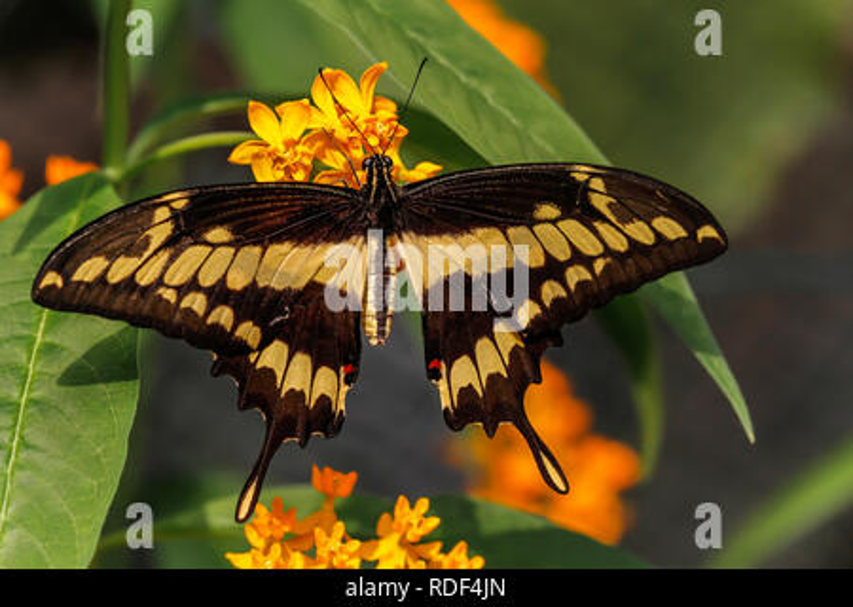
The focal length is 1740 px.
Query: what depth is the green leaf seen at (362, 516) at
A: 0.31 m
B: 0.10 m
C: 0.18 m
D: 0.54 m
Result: A
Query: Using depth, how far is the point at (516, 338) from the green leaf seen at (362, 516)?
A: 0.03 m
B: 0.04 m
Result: B
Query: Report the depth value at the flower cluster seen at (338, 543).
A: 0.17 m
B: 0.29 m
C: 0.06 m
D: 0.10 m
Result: B
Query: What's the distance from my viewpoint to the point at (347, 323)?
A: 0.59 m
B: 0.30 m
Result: B
